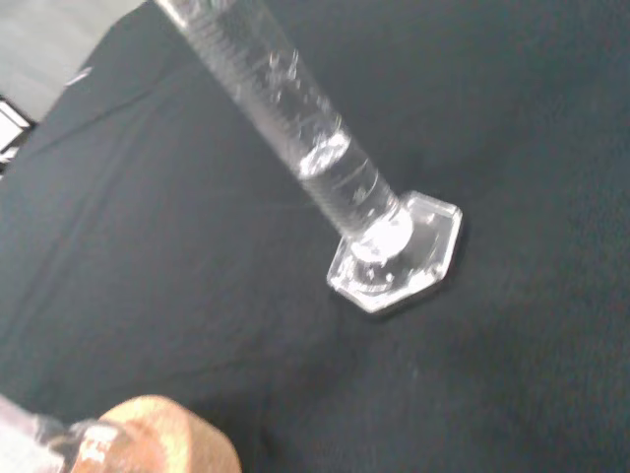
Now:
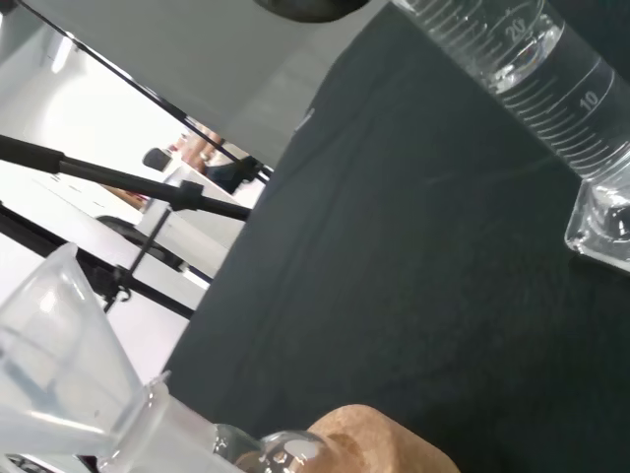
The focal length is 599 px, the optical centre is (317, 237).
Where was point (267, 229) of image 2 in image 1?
[32, 191]
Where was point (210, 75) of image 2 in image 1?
out of view
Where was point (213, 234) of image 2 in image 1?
out of view
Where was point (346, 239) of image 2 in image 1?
[132, 228]
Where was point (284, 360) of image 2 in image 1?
[57, 339]
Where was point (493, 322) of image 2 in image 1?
[268, 331]
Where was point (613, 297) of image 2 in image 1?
[355, 325]
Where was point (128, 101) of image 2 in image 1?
out of view
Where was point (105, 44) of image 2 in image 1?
out of view
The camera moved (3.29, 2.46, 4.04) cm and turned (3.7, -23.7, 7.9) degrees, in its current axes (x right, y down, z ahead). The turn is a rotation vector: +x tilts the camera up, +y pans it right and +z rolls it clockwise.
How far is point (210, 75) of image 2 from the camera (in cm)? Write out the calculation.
Same point in image 1: out of view, so can't triangulate
Depth by eye ≈ 192.1 cm
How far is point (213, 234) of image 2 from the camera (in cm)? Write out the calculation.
Same point in image 1: out of view, so can't triangulate
Depth by eye ≈ 224.5 cm
